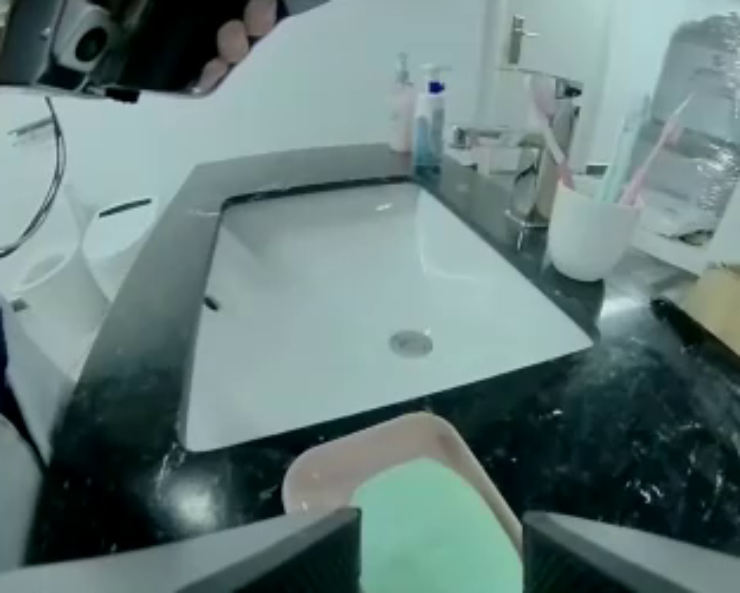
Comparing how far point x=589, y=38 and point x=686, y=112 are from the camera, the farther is point x=589, y=38.
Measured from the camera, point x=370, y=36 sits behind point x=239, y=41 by 68.6 inches.
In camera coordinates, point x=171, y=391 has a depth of 8.6 inches.
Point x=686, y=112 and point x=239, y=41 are 55.4 inches apart.
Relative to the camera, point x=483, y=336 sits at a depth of 15.1 inches.
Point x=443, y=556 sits 4.4 inches from the camera.
